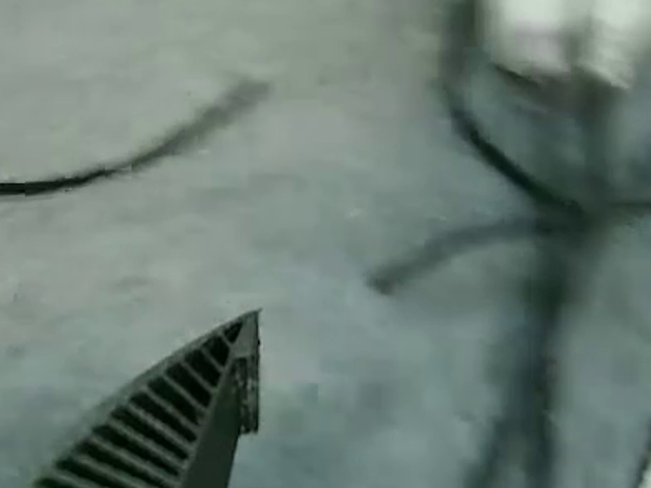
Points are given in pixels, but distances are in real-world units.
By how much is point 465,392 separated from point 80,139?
0.504 feet

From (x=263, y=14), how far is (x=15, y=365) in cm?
14.8

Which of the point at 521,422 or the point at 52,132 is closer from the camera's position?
the point at 521,422

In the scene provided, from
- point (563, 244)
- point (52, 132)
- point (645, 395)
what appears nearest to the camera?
point (645, 395)

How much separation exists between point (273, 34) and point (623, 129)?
0.120 m

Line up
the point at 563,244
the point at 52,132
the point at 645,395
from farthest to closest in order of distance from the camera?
the point at 52,132
the point at 563,244
the point at 645,395

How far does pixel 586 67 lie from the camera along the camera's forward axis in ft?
0.750

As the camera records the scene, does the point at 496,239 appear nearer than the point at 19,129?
Yes

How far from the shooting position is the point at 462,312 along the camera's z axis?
200 mm

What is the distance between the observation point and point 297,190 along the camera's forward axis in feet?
0.749

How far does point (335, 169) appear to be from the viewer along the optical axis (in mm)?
230

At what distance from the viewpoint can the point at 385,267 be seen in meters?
0.210

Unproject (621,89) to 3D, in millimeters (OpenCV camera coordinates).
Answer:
(88, -46, 229)

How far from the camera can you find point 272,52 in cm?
26.1

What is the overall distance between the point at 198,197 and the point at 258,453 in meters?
0.083

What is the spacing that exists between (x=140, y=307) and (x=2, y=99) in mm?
112

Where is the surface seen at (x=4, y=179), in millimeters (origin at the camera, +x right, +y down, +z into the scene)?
(-109, -22, 251)

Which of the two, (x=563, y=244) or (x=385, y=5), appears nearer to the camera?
(x=563, y=244)

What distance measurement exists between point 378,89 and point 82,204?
0.337 feet

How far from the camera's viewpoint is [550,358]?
7.47 inches

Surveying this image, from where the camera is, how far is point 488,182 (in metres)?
0.219

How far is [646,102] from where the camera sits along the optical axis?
22.5 cm

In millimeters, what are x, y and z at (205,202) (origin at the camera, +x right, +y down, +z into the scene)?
(-37, -13, 232)
